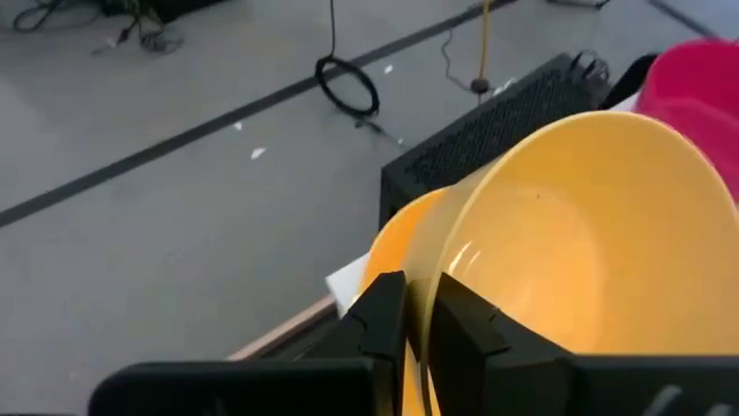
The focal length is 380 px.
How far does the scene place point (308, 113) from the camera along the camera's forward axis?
62.69 inches

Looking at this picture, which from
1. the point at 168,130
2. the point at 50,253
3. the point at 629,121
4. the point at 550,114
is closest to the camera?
the point at 629,121

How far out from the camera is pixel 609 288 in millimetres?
152

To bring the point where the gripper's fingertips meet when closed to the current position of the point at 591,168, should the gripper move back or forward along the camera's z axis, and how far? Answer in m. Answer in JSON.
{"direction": "forward", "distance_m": 0.024}

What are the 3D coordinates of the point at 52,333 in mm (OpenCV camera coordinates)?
(-996, 377, 1151)

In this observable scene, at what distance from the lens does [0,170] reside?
1459 mm

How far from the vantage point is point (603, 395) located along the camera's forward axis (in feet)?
0.117

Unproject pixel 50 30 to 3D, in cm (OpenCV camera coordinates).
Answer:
(-162.8, -91.6, 187.1)

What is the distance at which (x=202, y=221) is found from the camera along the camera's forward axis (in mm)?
1344

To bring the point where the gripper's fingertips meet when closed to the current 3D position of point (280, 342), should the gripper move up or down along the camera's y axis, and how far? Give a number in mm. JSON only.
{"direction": "down", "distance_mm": 370}

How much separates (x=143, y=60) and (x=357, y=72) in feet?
3.693

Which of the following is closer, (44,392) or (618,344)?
(618,344)

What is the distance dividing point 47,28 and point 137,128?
3.081ft

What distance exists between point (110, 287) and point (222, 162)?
578 mm

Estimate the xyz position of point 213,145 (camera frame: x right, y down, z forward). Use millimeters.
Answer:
(-648, -272, 1514)

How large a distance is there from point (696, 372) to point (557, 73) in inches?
40.65

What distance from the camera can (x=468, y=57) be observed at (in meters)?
1.779

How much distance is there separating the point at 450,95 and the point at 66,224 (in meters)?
1.592

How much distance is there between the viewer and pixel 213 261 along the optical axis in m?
1.267

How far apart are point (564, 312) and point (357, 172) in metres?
1.315

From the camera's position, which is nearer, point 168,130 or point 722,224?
point 722,224

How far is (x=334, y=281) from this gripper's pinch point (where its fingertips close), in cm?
12.5

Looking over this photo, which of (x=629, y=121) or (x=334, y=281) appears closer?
(x=629, y=121)

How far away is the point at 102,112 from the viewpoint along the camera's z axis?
1.604 meters

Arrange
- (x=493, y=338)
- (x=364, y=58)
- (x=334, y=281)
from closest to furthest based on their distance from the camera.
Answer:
(x=493, y=338) < (x=334, y=281) < (x=364, y=58)

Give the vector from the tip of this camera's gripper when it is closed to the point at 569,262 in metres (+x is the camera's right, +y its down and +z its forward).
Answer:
(0.070, 0.002, 0.042)

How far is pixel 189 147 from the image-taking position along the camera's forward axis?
4.948 feet
